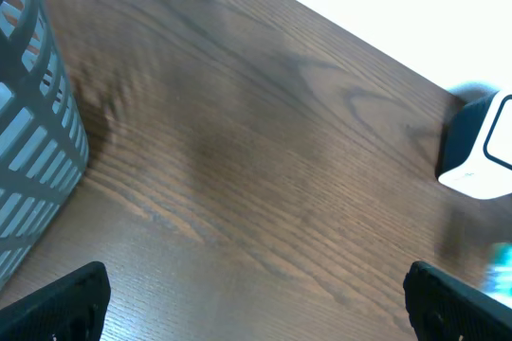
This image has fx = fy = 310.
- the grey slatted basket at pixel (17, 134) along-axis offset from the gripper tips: 104 millimeters
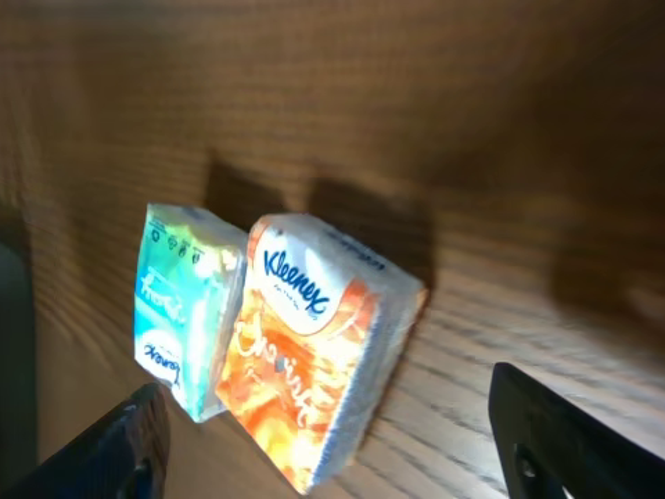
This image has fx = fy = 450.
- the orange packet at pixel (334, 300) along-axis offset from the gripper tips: 35 millimeters
